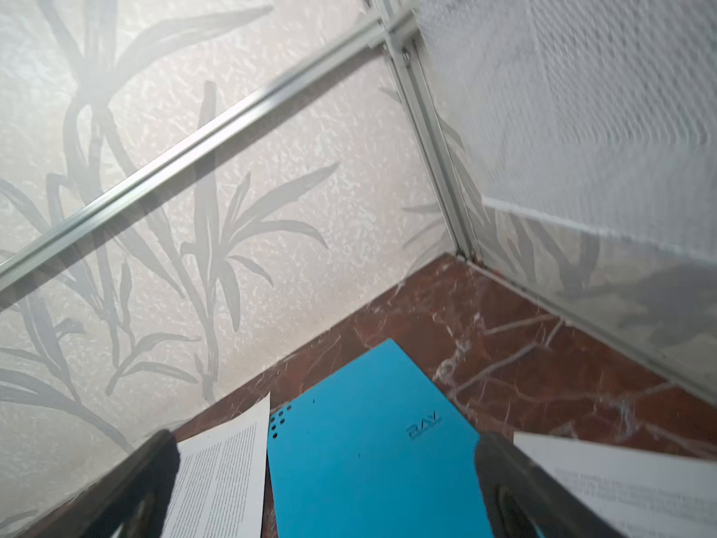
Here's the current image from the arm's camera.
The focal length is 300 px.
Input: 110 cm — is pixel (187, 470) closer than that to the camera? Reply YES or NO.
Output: YES.
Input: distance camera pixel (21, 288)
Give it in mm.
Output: 440 mm.
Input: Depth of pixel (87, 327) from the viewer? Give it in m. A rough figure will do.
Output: 0.49 m.
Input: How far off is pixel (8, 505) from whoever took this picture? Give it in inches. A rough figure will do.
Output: 22 in.
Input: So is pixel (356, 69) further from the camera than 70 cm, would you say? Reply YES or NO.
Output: NO.
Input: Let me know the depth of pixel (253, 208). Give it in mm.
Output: 516 mm.
